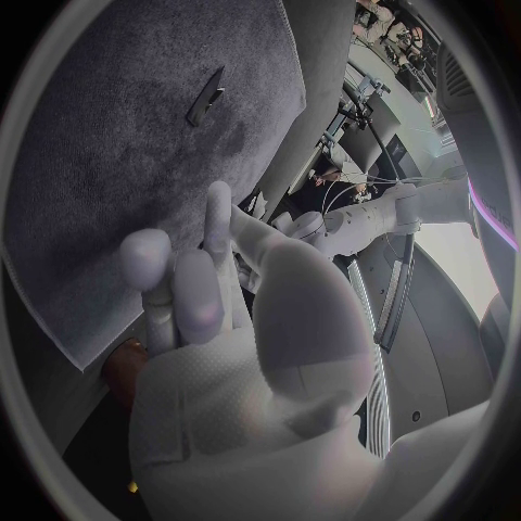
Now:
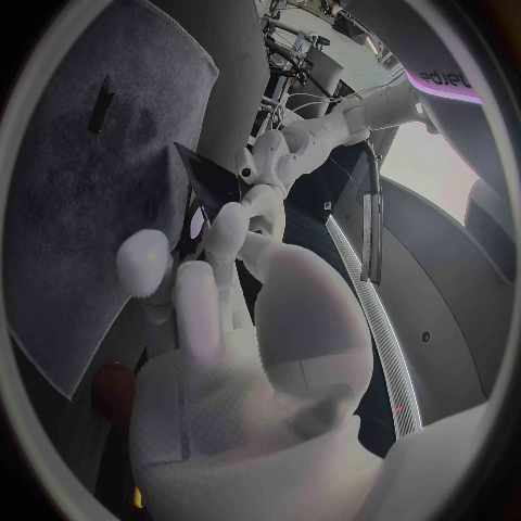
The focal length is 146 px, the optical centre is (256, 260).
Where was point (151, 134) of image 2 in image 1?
[238, 148]
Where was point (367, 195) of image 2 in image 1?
[398, 262]
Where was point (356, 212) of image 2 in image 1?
[381, 268]
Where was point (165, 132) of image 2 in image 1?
[249, 150]
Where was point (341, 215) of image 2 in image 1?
[365, 264]
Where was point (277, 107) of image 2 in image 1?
[331, 141]
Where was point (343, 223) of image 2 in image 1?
[365, 273]
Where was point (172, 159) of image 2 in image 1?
[245, 175]
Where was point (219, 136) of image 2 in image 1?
[284, 161]
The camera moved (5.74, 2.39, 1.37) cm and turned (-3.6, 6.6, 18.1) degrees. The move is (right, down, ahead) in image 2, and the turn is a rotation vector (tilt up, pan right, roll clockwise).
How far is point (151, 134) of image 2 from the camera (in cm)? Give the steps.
Match in image 1: (238, 148)
Lens distortion: too large to triangulate
Estimated depth ≈ 12.4 cm
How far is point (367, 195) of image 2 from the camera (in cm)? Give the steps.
Match in image 1: (398, 262)
Lens distortion: too large to triangulate
Estimated depth ≈ 61.5 cm
